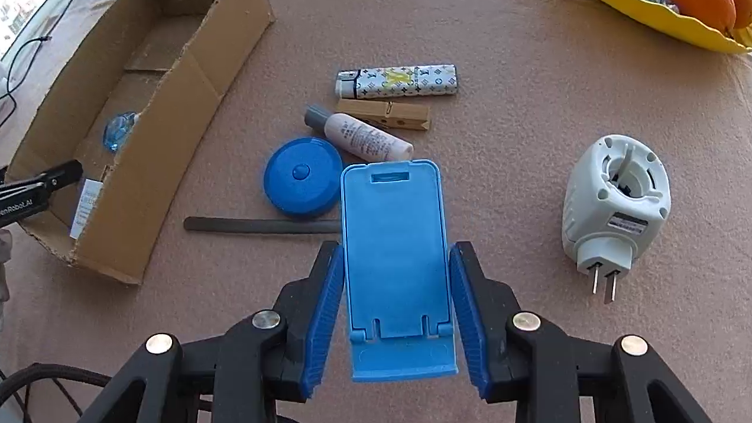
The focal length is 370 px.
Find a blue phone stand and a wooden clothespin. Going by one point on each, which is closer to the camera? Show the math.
Blue phone stand: pixel (394, 255), depth ≈ 11.9 cm
Wooden clothespin: pixel (385, 115), depth ≈ 22.0 cm
Compare the depths: 11.9 < 22.0
Closer: blue phone stand
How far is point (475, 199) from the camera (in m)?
0.201
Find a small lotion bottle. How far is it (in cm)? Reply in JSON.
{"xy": [362, 137], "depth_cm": 20.5}
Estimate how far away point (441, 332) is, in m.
0.109
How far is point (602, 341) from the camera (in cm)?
15.5
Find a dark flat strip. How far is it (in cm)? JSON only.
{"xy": [261, 224], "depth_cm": 20.1}
